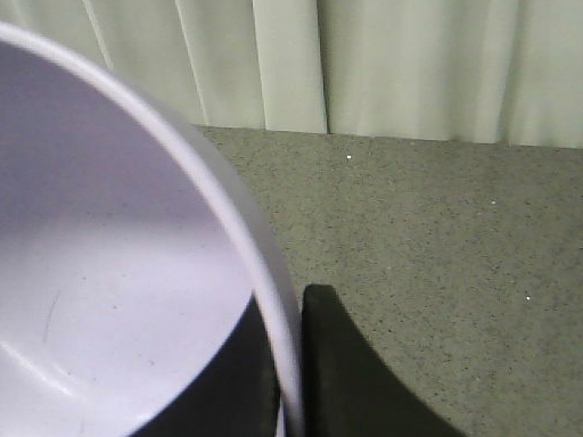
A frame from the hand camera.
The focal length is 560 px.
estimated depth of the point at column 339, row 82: 0.785 m.
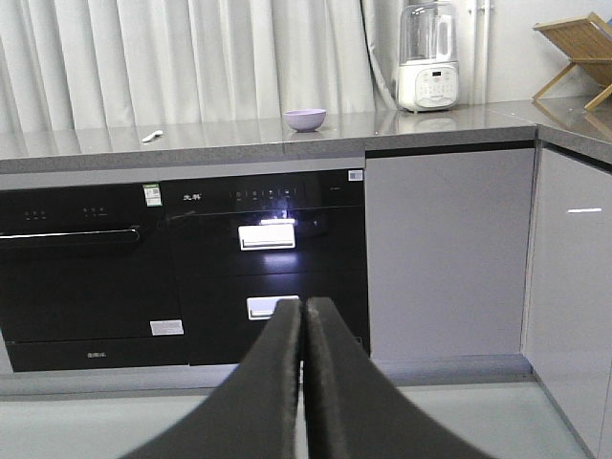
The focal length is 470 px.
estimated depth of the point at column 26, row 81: 1.942 m.
